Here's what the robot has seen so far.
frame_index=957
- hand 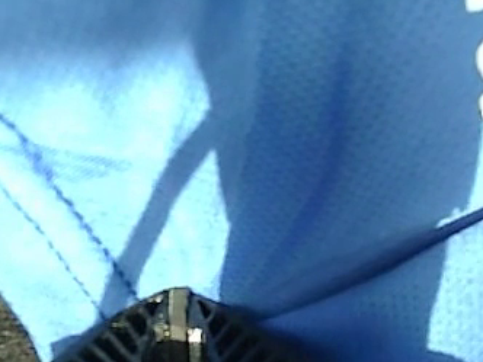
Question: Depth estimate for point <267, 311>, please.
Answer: 12.2 centimetres, roughly.

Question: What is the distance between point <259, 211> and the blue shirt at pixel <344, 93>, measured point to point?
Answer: Looks like 2.5 centimetres.

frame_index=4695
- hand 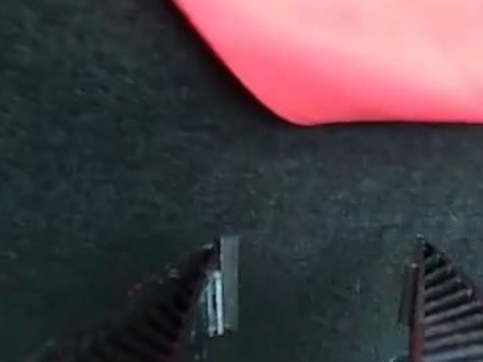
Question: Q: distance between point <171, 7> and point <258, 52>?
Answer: About 2.0 centimetres apart.

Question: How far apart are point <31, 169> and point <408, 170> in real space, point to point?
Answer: About 9.4 centimetres apart.

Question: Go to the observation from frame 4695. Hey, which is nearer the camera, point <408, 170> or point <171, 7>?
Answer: The nearer one is point <171, 7>.

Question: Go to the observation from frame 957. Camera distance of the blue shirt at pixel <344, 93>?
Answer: Maybe 10.8 centimetres.

